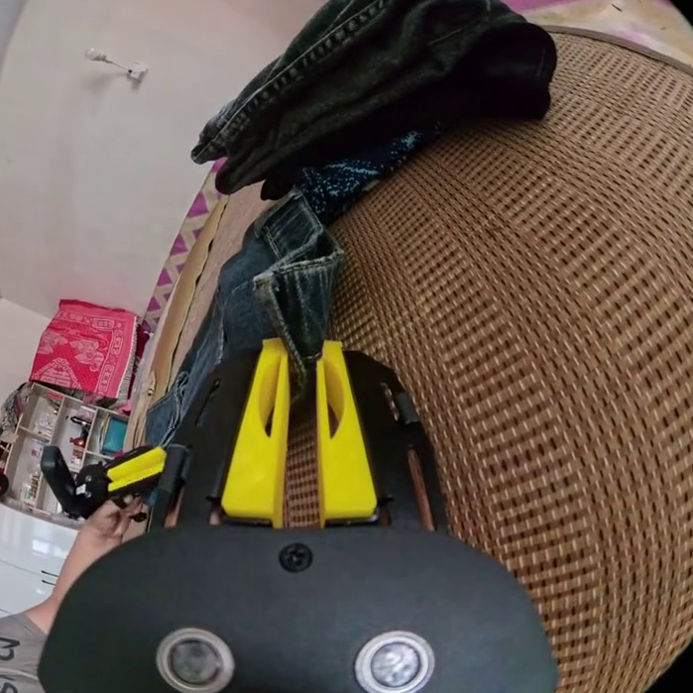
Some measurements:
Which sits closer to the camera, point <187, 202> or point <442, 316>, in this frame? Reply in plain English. In this photo, of point <187, 202> and point <442, 316>, the one closer to the camera is point <442, 316>.
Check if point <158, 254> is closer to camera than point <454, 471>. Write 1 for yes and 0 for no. 0
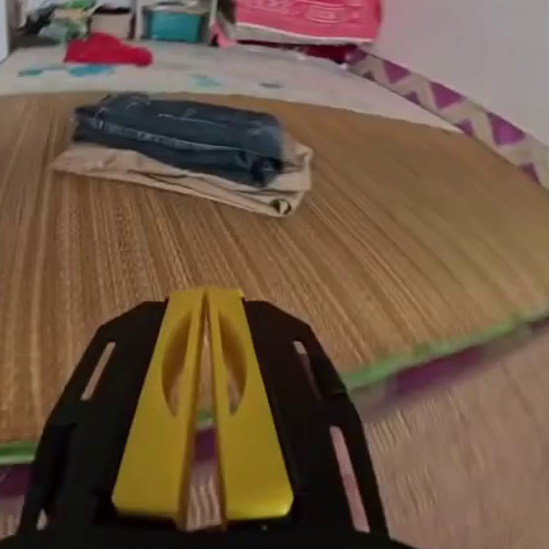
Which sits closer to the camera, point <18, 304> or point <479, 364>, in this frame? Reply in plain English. In this photo, of point <18, 304> and point <479, 364>, the one closer to the camera is point <18, 304>.
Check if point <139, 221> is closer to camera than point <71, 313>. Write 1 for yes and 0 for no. 0
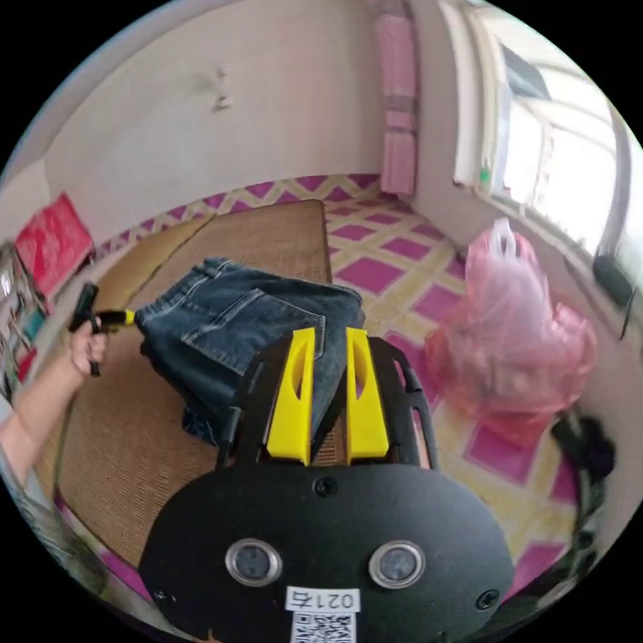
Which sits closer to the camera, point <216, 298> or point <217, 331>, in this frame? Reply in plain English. In this photo, of point <216, 298> and point <217, 331>, the one closer to the camera is point <217, 331>.
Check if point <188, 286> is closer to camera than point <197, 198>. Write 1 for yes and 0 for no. 1
